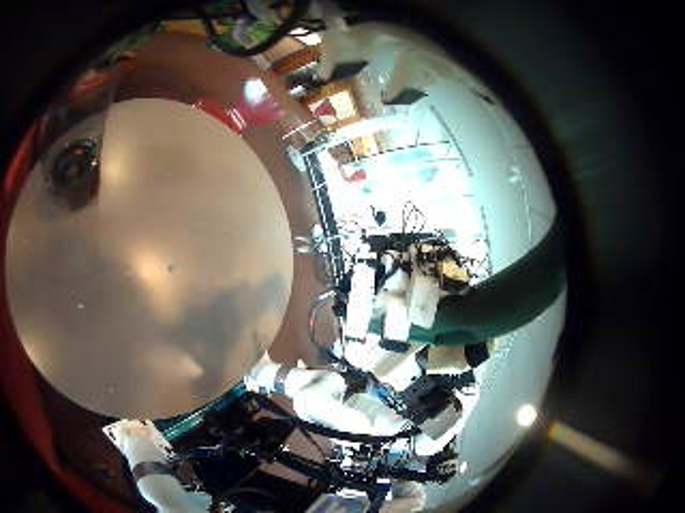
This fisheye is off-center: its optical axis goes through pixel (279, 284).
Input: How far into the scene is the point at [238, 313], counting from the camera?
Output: 42.8 cm
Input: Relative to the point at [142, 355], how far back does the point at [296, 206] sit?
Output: 205.4 cm
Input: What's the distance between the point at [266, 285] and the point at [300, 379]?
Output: 30.5 cm
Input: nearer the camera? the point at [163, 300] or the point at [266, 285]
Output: The point at [163, 300]
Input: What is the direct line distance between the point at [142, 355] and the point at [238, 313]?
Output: 25.6 cm
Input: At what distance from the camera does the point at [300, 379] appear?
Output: 39.8 cm
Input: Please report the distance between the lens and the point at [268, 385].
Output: 45.4 cm
